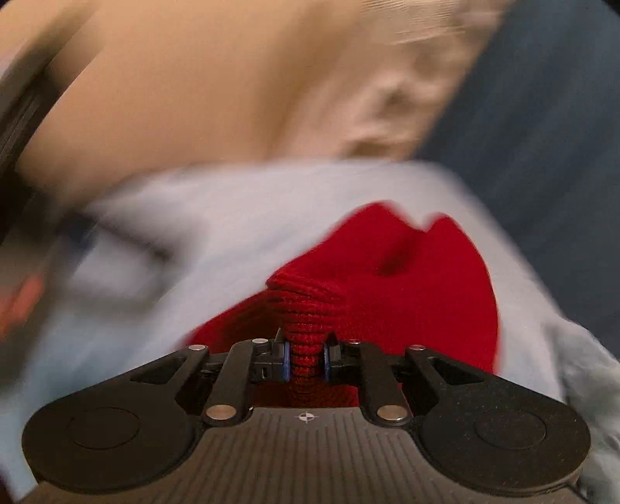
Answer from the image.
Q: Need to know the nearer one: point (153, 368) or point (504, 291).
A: point (153, 368)
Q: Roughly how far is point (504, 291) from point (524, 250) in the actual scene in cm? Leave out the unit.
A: 59.4
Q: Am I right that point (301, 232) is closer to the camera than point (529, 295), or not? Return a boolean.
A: true
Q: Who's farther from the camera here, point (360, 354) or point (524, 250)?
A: point (524, 250)
